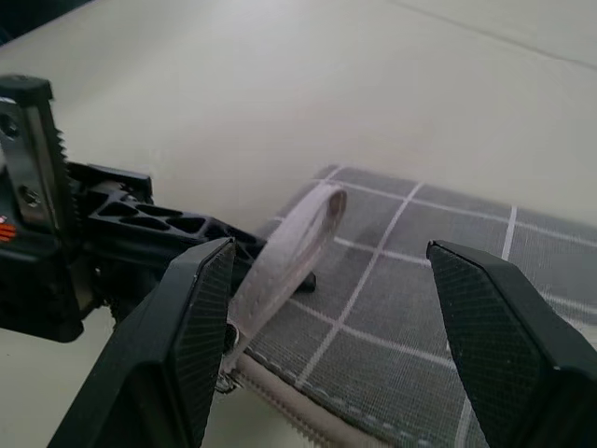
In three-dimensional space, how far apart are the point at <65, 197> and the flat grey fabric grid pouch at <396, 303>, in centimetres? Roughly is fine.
Approximately 12 centimetres.
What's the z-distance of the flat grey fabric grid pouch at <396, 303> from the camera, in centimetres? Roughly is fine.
Approximately 14 centimetres.
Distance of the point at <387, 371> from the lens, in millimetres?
Approximately 122 millimetres.
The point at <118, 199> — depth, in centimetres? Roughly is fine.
Approximately 13 centimetres.
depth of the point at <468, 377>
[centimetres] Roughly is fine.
Approximately 8 centimetres.
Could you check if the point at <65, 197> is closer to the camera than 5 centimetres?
Nope.
